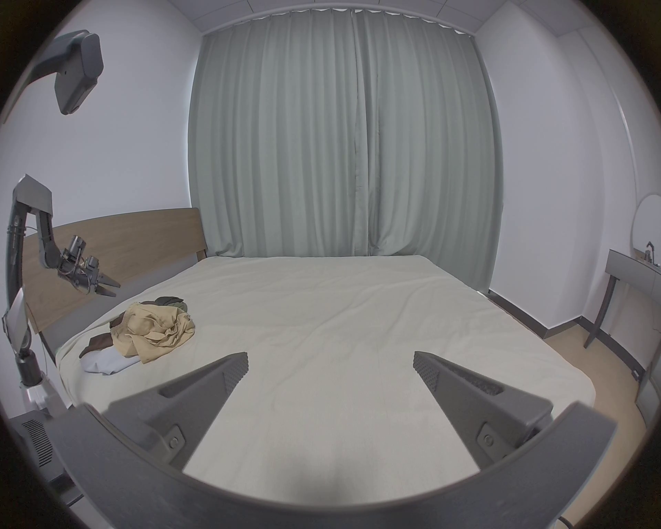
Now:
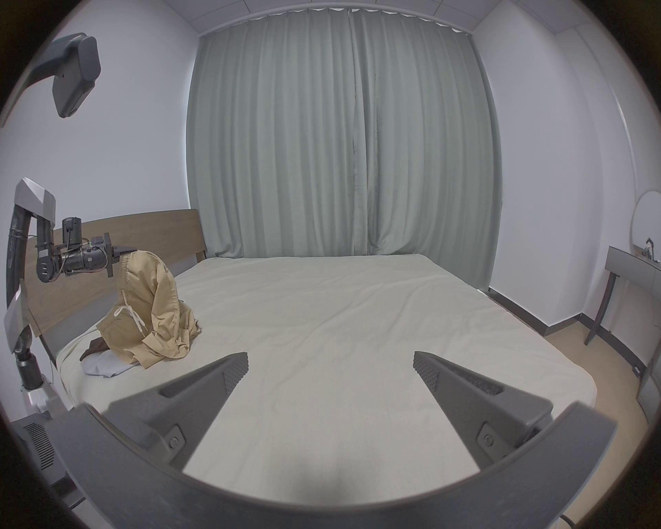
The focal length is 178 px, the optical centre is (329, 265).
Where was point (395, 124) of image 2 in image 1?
[397, 125]
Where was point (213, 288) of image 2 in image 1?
[213, 287]
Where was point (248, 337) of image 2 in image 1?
[247, 337]
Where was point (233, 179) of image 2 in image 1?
[234, 179]
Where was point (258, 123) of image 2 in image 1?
[259, 123]
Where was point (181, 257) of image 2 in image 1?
[181, 256]
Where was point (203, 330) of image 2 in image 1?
[203, 329]
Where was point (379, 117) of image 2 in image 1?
[381, 118]
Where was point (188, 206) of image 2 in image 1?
[189, 204]
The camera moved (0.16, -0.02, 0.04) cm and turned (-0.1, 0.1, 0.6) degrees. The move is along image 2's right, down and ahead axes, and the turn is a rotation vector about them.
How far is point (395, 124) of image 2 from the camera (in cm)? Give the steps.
Same point in image 1: (397, 125)
Lens distortion: too large to triangulate
Estimated depth ~ 111.1 cm
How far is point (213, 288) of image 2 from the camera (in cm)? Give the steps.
Same point in image 1: (213, 287)
Lens distortion: too large to triangulate
Estimated depth ~ 86.7 cm
